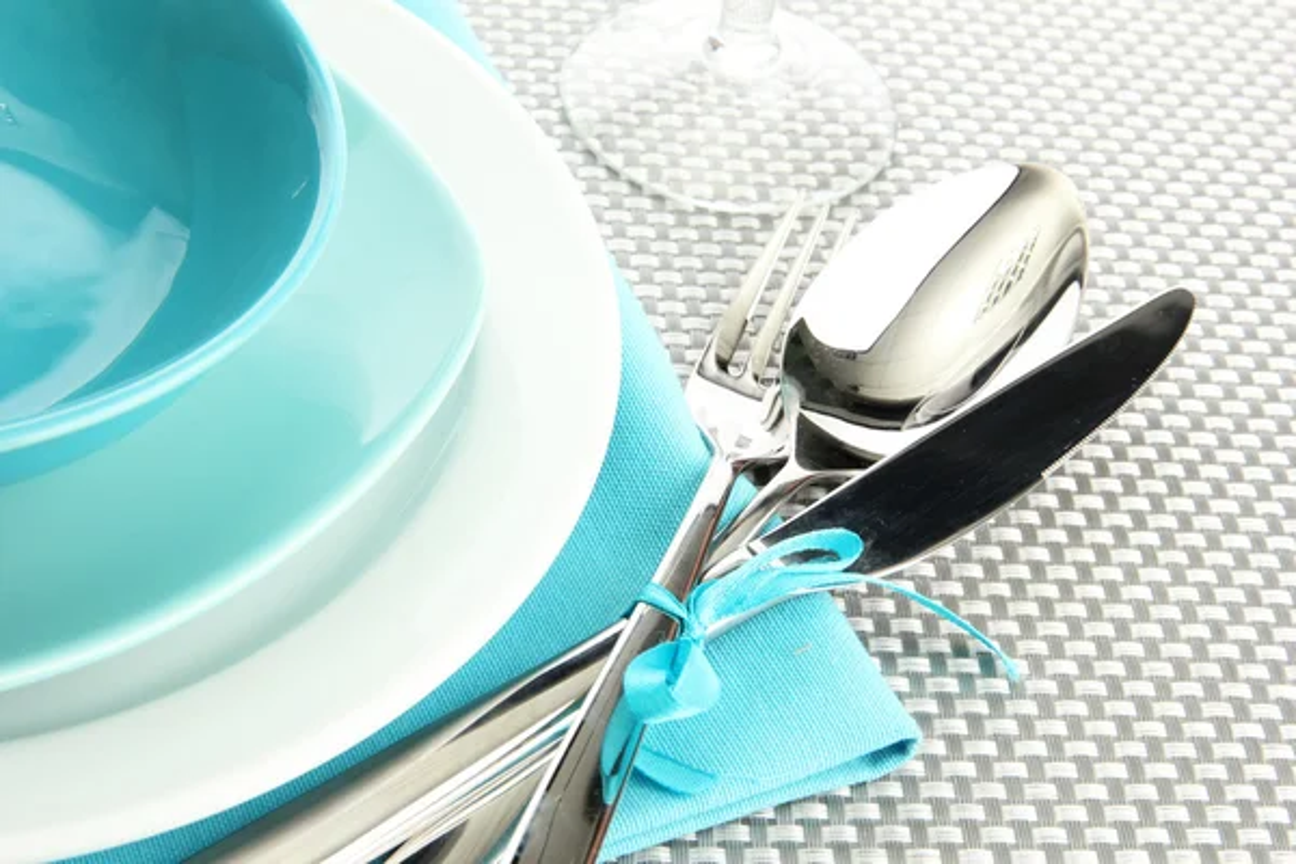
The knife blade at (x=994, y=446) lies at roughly 15.9 inches from the camera.
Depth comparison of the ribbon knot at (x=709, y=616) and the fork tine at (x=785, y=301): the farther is the fork tine.
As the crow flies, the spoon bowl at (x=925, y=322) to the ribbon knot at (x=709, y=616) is 3.3 inches.
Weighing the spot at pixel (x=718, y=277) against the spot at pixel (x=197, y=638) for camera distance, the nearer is the spot at pixel (x=197, y=638).
